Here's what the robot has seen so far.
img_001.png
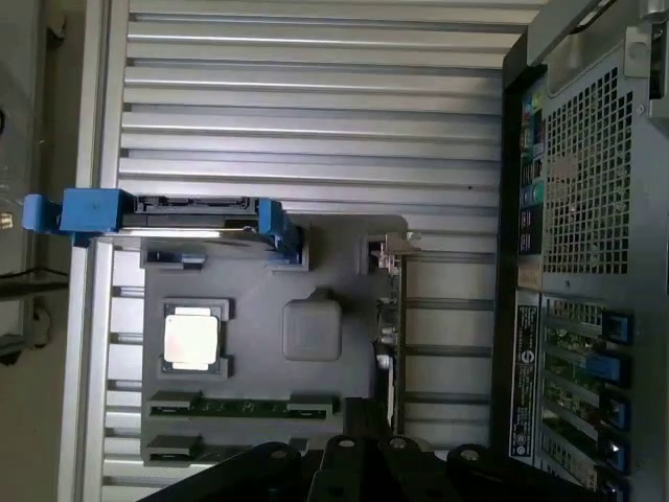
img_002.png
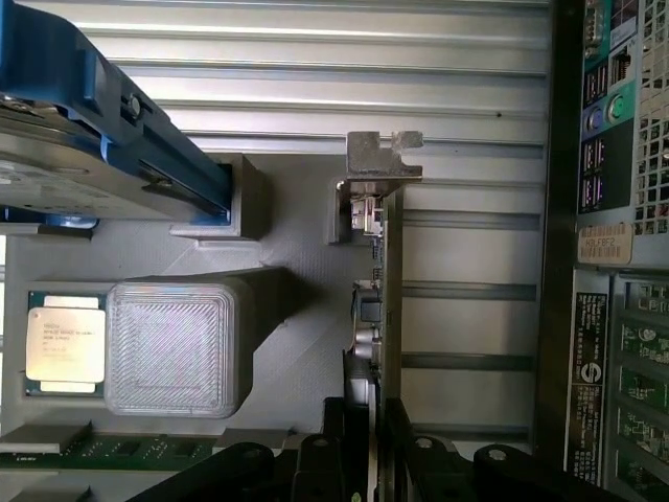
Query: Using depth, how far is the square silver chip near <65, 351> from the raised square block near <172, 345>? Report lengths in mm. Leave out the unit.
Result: 167
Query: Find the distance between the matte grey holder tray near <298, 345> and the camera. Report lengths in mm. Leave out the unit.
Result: 225
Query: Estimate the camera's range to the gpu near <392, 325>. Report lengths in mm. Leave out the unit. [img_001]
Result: 274
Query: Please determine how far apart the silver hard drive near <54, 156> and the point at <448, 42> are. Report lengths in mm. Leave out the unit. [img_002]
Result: 211
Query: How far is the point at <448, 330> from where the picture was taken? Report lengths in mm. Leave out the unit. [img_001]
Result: 347
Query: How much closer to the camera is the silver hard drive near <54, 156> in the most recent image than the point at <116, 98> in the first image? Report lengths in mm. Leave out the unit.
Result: 256
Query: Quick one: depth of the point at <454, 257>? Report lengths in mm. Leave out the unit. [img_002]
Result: 230
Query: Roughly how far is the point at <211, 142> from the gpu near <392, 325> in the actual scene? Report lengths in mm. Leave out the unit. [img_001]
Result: 220
